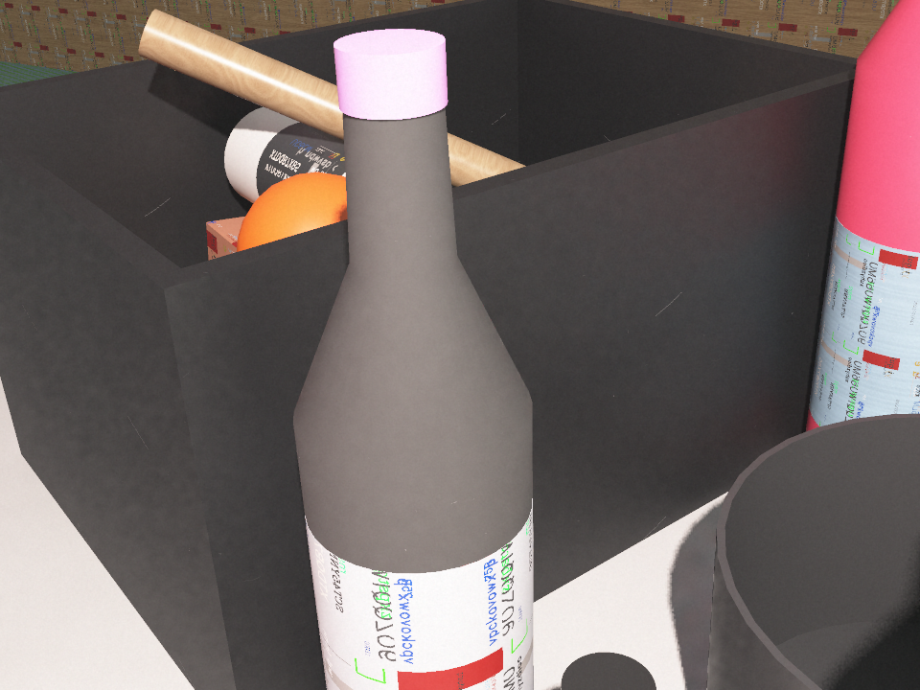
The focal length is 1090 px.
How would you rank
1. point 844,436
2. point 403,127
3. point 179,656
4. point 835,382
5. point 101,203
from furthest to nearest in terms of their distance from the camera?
1. point 101,203
2. point 835,382
3. point 179,656
4. point 844,436
5. point 403,127

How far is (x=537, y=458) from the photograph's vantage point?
0.498m

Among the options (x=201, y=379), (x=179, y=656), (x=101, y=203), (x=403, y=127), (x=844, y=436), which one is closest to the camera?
(x=403, y=127)

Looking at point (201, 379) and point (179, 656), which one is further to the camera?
point (179, 656)

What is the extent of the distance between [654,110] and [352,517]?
0.441 meters

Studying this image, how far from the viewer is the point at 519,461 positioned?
335 millimetres

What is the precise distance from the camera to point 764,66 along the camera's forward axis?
24.04 inches

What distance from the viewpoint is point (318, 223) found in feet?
1.515

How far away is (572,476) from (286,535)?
15.5 centimetres

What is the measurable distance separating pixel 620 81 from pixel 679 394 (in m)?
0.250

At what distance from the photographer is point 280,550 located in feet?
1.388

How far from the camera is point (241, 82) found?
553mm

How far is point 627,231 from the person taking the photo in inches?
18.86

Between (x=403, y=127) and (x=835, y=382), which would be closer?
(x=403, y=127)

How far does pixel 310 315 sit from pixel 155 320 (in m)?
0.054

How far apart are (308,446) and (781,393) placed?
1.175ft

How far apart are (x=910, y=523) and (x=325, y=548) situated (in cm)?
28.2

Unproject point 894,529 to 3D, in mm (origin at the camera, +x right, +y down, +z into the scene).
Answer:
(194, 82, 488)

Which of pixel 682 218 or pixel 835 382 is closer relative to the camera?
pixel 682 218

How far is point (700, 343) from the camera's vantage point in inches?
21.38

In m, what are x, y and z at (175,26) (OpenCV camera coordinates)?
(-0.142, -0.159, 0.546)

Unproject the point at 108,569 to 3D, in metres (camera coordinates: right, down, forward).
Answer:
(-0.182, 0.116, 0.565)

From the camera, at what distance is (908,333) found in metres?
0.532
